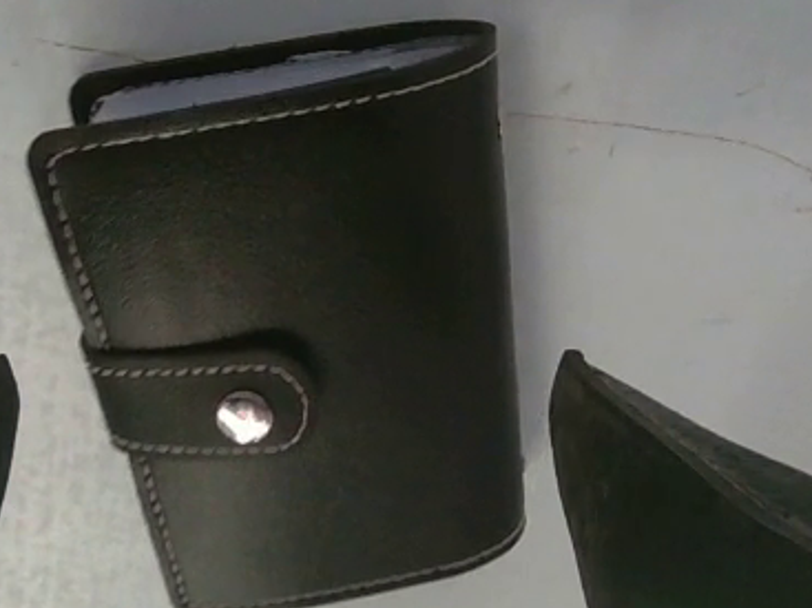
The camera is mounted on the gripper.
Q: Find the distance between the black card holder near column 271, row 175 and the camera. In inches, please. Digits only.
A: 5.8
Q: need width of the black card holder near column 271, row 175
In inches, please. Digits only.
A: 2.9
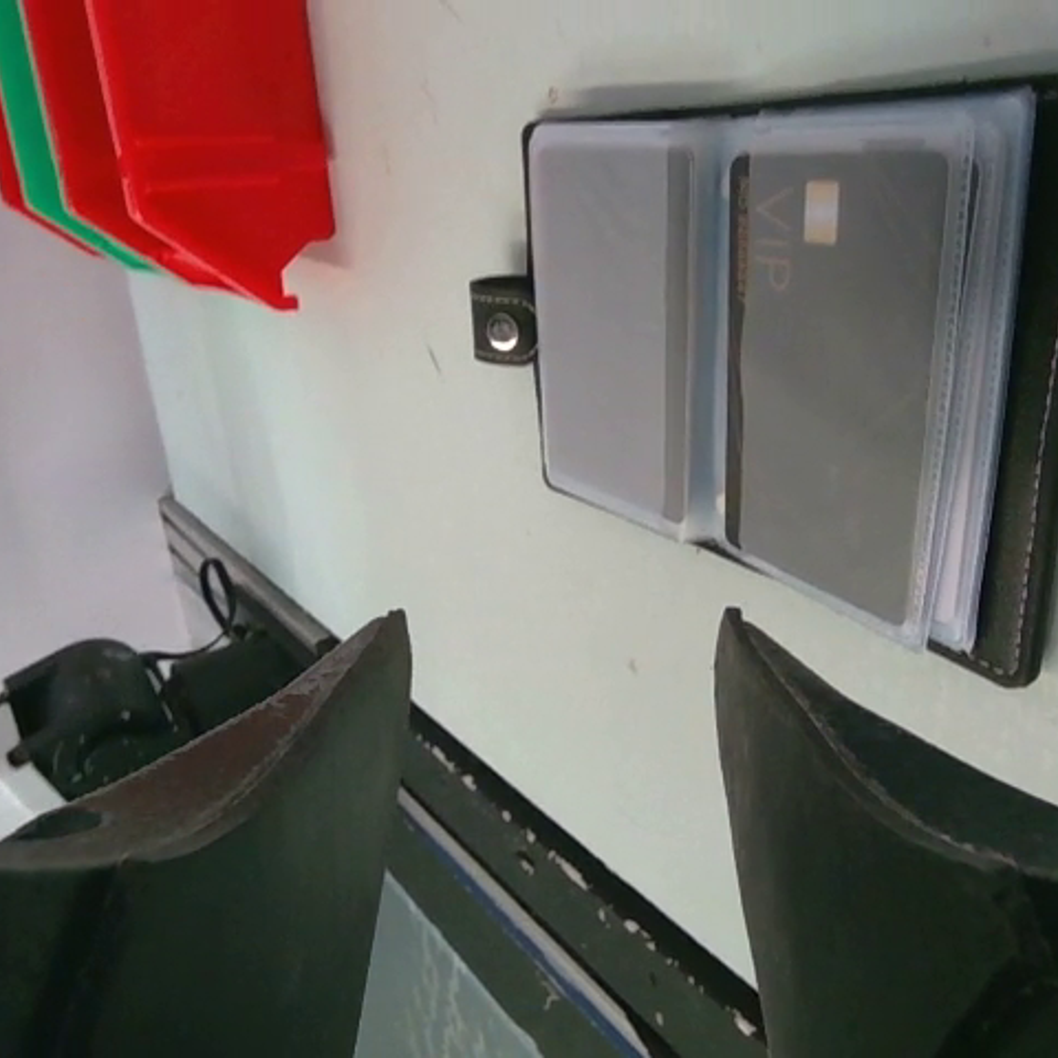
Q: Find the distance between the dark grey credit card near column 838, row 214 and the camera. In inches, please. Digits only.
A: 6.8
